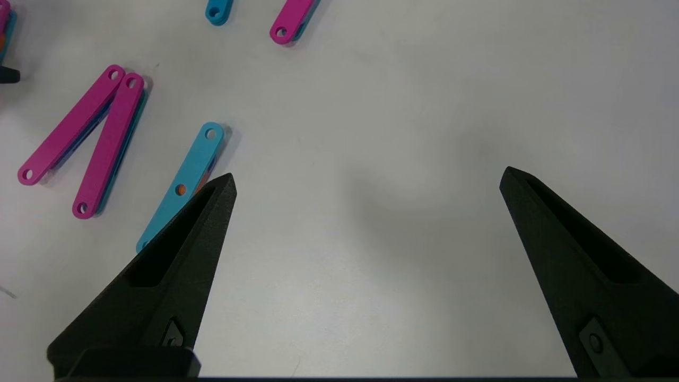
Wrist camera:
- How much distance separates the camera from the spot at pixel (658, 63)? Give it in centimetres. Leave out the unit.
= 24.8
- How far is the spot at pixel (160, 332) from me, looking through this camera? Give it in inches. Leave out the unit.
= 2.9
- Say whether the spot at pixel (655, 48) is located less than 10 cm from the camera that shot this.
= No.
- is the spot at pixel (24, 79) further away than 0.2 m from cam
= Yes.
